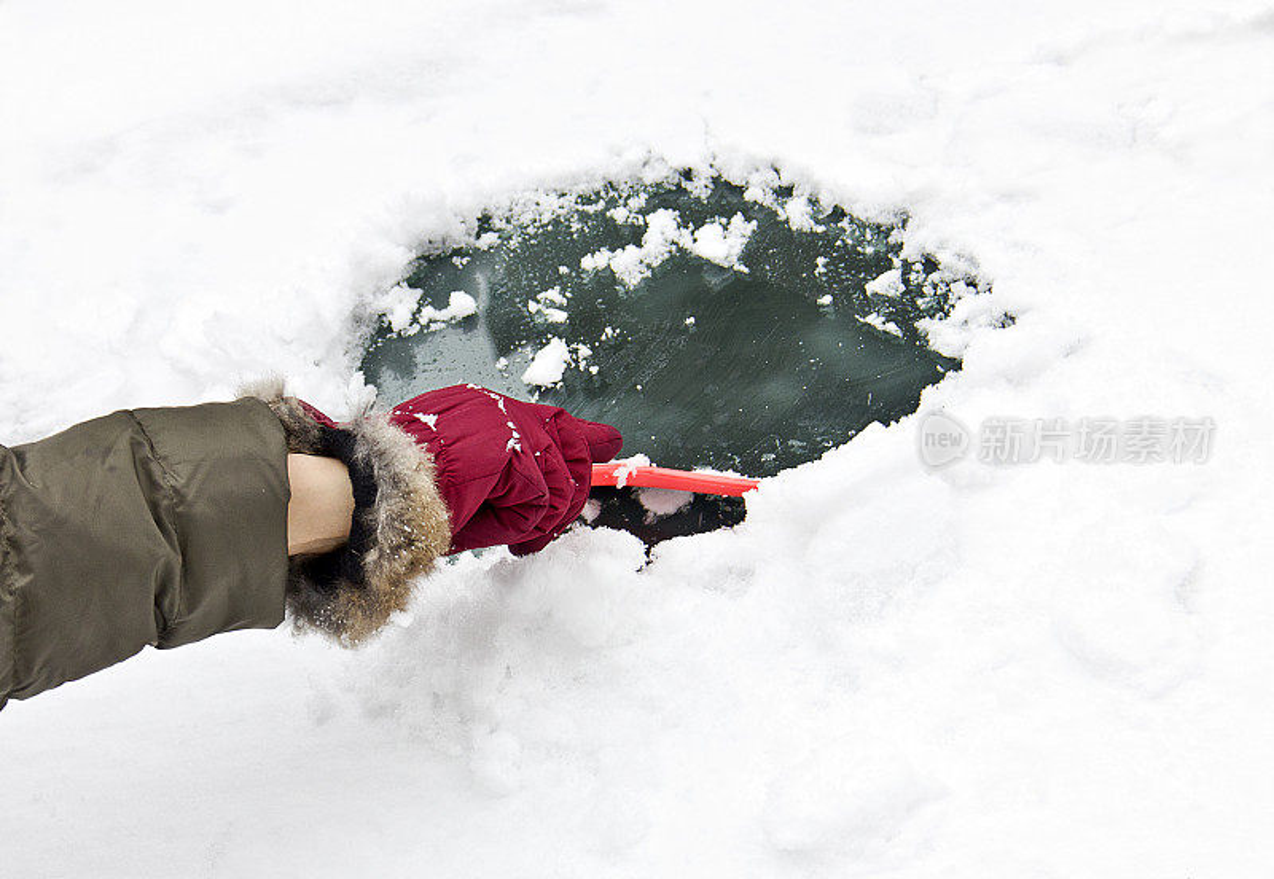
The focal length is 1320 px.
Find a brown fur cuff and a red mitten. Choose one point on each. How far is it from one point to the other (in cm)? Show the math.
Brown fur cuff: at (376, 526), depth ≈ 76.7 cm
Red mitten: at (433, 492), depth ≈ 78.3 cm
Difference across the image ≈ 3.6 cm
Depth difference = 78.3 − 76.7 = 1.6 cm
Straight-line distance = √(difference across the image² + depth difference²) = √(3.6² + 1.6²) = 3.9 cm
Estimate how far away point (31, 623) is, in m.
0.670
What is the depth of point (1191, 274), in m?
1.101
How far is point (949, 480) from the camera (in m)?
1.011
